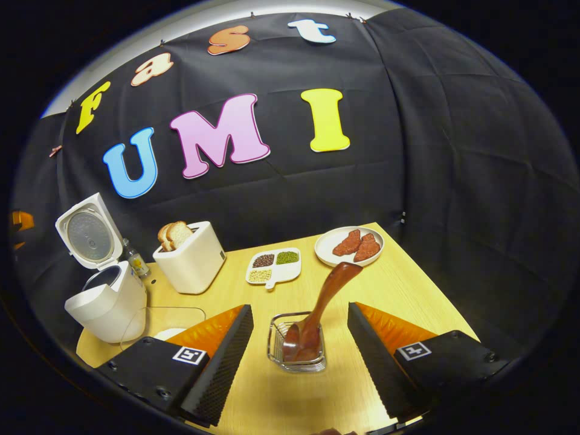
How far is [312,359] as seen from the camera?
182 millimetres

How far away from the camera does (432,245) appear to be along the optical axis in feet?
2.247

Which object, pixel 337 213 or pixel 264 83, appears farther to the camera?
pixel 337 213

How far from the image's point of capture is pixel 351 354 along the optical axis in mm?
231

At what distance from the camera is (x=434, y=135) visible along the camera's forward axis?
53.6 cm

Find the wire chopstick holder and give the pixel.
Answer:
(296,350)

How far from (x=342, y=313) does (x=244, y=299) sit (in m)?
0.241

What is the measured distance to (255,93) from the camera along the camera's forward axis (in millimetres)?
583

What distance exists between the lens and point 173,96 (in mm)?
527

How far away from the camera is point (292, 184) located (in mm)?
734

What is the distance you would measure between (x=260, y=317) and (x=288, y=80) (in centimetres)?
87.8

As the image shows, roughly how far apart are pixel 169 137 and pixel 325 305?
2.668ft

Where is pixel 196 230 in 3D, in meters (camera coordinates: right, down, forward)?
(-0.291, 0.044, 0.553)

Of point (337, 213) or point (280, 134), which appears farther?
point (337, 213)

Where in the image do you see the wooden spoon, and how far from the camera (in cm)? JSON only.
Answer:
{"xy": [319, 309], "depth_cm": 22.0}

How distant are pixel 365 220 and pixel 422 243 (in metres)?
0.313

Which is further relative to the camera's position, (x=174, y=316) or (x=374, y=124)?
(x=374, y=124)

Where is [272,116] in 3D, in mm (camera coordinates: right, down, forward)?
(-68, -424, 629)

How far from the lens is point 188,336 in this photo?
3.21 inches
